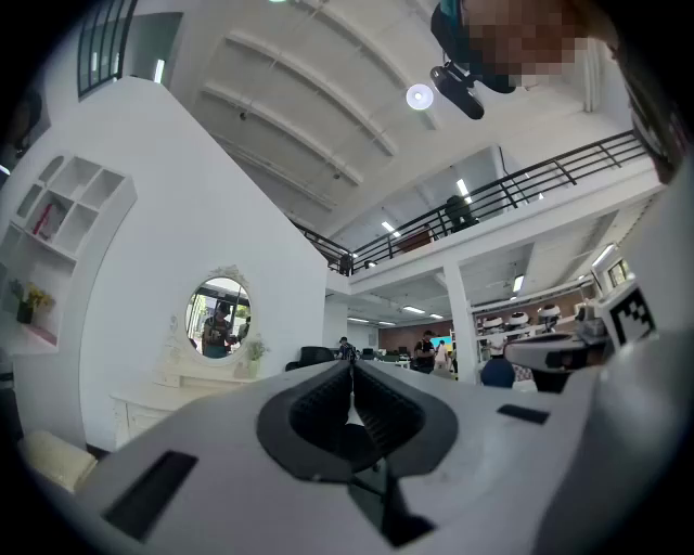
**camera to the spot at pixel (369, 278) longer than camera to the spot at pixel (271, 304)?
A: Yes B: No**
A

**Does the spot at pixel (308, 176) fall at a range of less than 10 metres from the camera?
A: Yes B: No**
A

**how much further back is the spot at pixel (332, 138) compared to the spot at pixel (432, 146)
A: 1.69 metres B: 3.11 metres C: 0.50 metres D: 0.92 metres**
C

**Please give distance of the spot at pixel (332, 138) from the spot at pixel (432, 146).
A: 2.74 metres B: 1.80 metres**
A

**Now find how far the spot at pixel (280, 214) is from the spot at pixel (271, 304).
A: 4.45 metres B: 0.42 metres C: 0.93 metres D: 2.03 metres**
C

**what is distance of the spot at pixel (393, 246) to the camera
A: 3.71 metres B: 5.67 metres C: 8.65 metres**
A

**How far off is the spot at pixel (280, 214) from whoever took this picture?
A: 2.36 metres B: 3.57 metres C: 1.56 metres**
C

